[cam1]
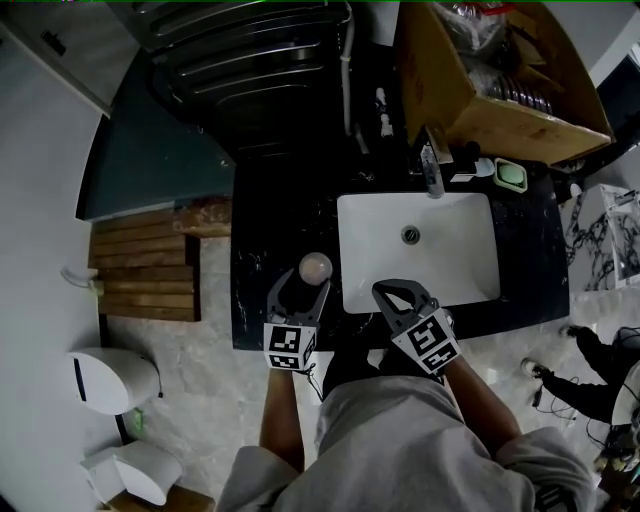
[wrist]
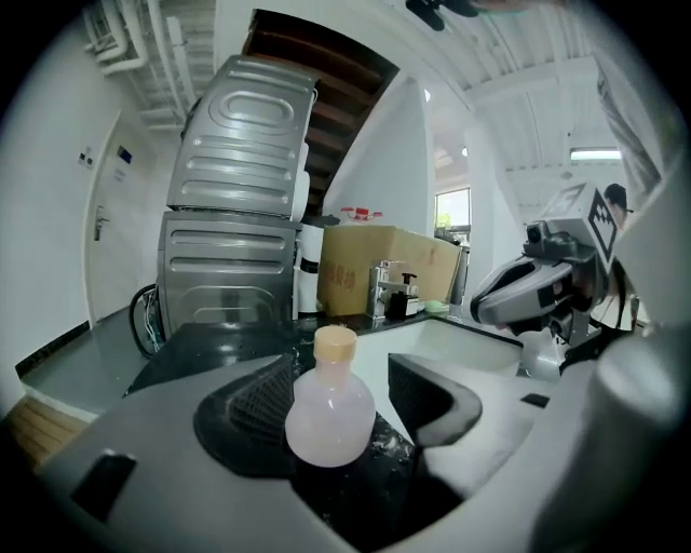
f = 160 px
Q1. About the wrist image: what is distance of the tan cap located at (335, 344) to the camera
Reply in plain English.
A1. Estimated at 11cm.

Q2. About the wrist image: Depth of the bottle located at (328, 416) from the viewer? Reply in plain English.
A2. I'd say 11cm.

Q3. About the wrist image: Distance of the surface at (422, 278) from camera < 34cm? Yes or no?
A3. no

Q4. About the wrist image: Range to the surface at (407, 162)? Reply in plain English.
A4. About 106cm.

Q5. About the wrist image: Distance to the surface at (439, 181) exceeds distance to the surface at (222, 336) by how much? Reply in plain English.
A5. Just about 319cm.

